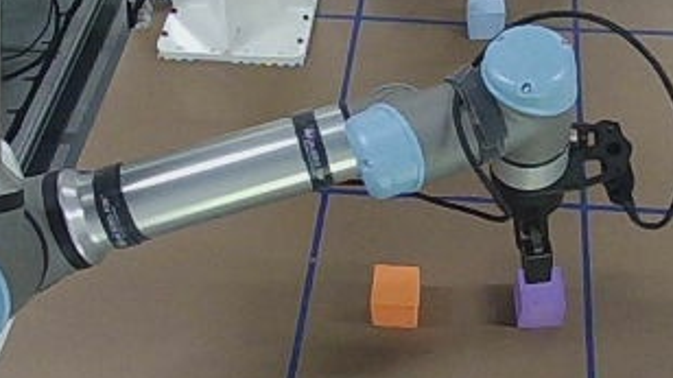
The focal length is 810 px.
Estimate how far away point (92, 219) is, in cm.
72.5
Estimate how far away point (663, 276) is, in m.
1.161
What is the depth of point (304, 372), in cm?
107.7
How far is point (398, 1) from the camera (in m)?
1.505
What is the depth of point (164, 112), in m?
1.339
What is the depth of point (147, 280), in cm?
115.5
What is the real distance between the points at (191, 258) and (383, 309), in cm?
30.8
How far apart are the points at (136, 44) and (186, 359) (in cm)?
63.2
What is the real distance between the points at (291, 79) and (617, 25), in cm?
59.9
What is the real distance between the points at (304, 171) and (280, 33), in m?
0.749
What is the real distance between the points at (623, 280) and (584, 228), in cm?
10.3
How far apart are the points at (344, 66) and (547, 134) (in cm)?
78.9
